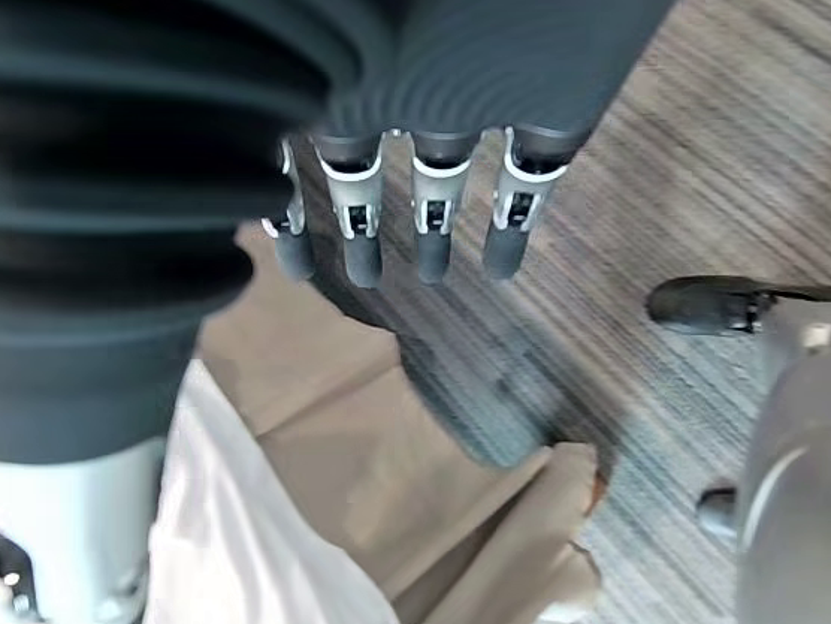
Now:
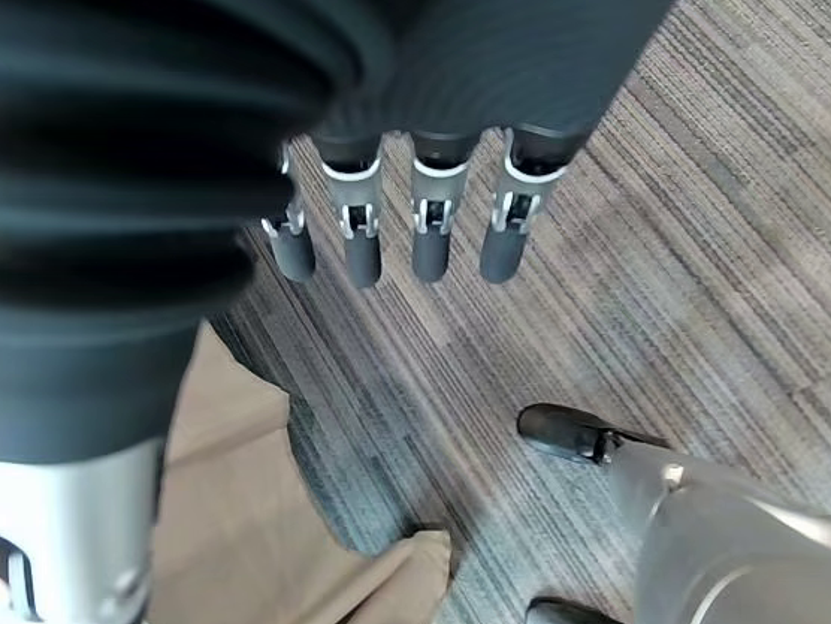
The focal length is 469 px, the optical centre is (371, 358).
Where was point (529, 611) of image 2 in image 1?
[701, 505]
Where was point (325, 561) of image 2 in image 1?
[461, 477]
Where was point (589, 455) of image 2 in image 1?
[740, 326]
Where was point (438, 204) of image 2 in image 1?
on the gripper
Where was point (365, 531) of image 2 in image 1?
[507, 452]
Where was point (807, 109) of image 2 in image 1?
out of view
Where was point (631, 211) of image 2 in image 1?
[743, 23]
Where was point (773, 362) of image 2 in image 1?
out of view
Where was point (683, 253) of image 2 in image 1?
[823, 52]
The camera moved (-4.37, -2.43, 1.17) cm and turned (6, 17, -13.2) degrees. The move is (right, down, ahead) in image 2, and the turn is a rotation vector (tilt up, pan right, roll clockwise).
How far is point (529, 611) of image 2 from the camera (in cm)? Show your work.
Match in image 1: (701, 505)
Lens distortion: small
With the camera's turn undone = (701, 505) rotated by (-6, -17, 13.2) degrees = (493, 588)
Disparity in x = 493 - 529 = -36 px
Pixels from centre = 493 - 371 = 122 px
Depth = (focal length * move right - pixels from centre * move ahead) / disparity = (469 * (-4.37) - 122 * 1.17) / (-36) = (-2049.53 - 142.74) / (-36) = -2192.27 / (-36) = 60.9 cm
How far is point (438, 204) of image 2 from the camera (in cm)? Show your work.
Match in image 1: it moves with the camera, so can't triangulate
Estimated depth: about 14.5 cm
